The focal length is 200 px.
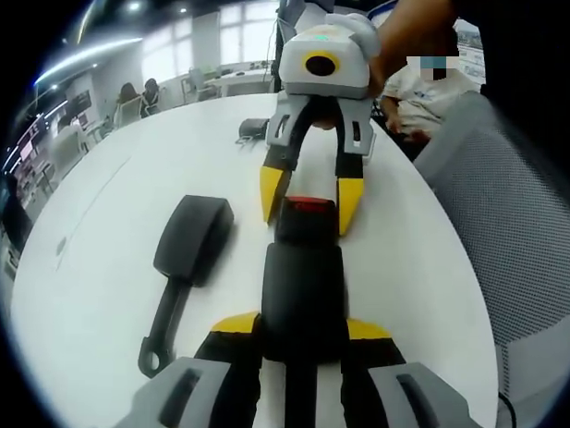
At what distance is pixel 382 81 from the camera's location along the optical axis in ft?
0.54

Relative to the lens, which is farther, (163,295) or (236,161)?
(236,161)

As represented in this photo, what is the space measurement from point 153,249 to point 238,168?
147 mm

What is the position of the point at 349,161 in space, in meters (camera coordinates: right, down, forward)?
(0.054, -0.045, 0.157)

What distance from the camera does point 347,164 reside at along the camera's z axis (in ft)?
0.51

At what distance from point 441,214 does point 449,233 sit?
31 mm

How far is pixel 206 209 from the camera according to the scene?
159mm

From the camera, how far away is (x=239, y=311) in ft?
0.41

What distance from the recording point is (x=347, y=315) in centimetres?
12.2

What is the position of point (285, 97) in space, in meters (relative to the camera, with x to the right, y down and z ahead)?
(-0.001, -0.121, 0.179)

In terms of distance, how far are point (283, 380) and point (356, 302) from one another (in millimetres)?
77

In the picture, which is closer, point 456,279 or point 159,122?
point 456,279

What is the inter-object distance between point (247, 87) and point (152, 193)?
2.20 m

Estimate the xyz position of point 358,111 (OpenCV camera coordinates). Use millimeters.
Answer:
(67, -98, 157)

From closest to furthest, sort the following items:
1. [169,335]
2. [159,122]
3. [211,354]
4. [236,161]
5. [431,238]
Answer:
1. [211,354]
2. [169,335]
3. [431,238]
4. [236,161]
5. [159,122]

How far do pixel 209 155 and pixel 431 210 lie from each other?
32.7 centimetres

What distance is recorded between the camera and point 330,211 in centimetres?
15.4

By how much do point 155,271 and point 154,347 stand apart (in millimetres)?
71

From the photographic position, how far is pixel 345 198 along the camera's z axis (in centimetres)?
15.6

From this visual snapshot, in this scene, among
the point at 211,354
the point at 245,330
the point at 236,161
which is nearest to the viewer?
the point at 211,354

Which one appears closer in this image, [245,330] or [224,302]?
[245,330]

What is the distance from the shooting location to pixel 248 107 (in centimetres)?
48.5

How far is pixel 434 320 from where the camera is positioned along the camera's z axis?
108 millimetres
